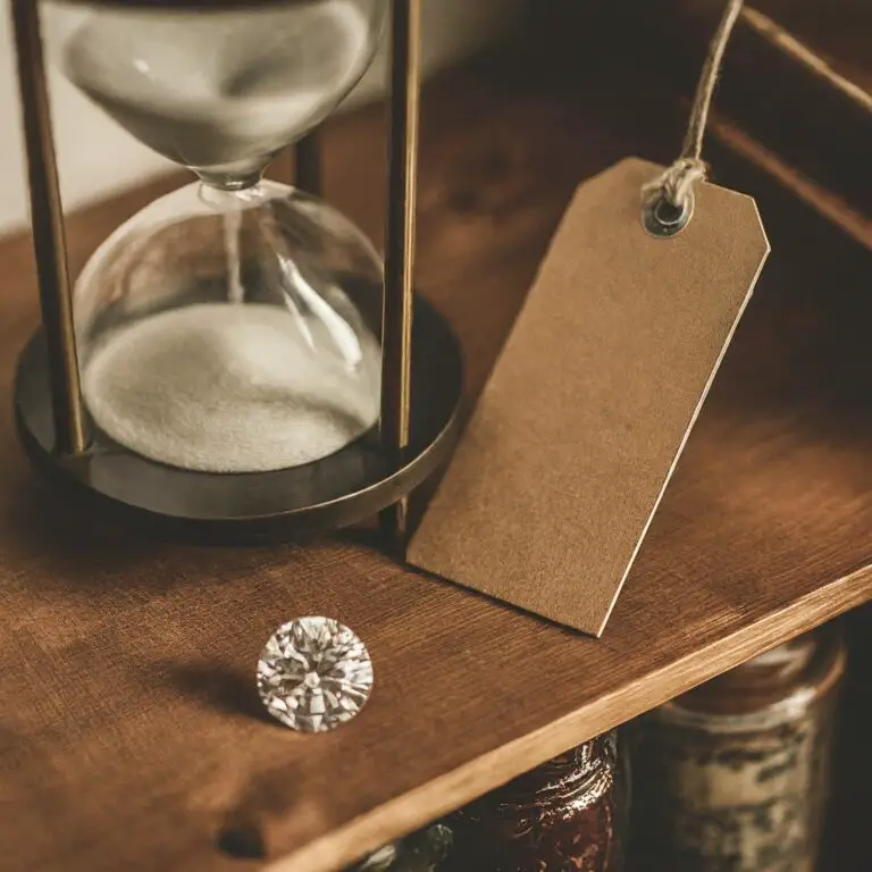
Query: How far away does the amber glass jar at (550, 816) sit from the point where this was shot? In cm, please. Reply in plain English.
Result: The depth of the amber glass jar at (550, 816) is 41 cm.
Query: Range to the hanging string knot at (677, 182)? In cm, please. Reply in plain English.
Result: The distance from the camera to the hanging string knot at (677, 182) is 38 cm.
Query: How far do you reckon the hanging string knot at (677, 182) is from the amber glass jar at (550, 816)? In cm, please. Reply in plain English.
Result: The real-world distance between the hanging string knot at (677, 182) and the amber glass jar at (550, 816) is approximately 13 cm.
Query: Given 60 cm, is the paper tag at (593, 400) nearer the camera than that? Write 1 for yes and 0 for no.
Result: 1
